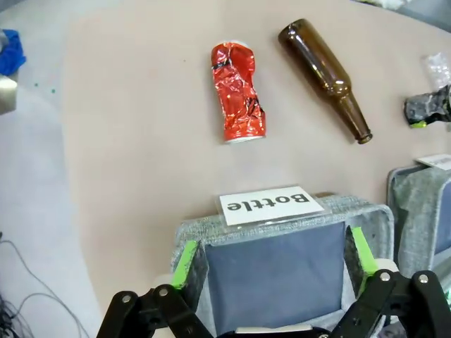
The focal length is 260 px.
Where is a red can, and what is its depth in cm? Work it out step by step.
Pixel: (239, 92)
Edges: (217, 94), (253, 87)
Apparent size = sqrt((253 - 217)^2 + (94 - 87)^2) = 37 px
Actual size ≈ 4.3 cm
Depth = focal length * actual size / apparent size = 260 * 4.3 / 37 = 30.2 cm
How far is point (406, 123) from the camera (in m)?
0.39
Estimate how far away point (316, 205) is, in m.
0.29
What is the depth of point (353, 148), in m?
0.36
